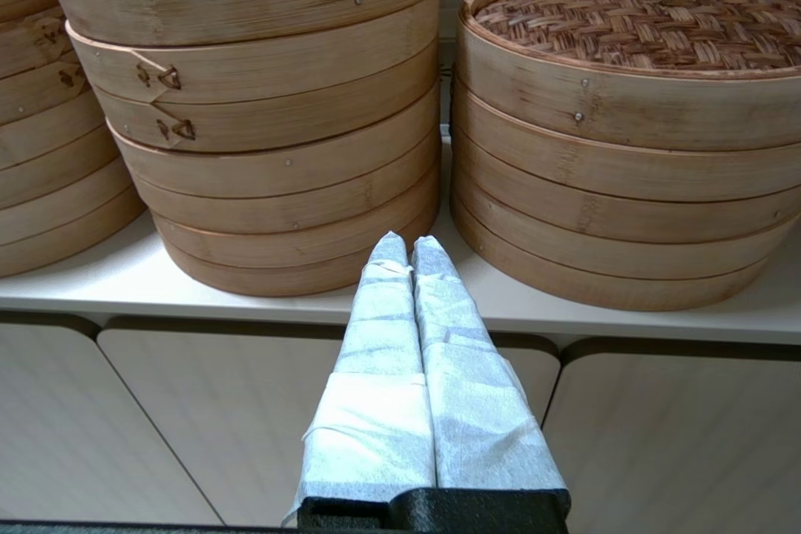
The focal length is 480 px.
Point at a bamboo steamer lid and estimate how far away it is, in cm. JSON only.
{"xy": [159, 23], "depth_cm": 26.2}
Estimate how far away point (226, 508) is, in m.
0.781
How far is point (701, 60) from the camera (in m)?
0.262
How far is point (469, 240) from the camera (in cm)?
41.3
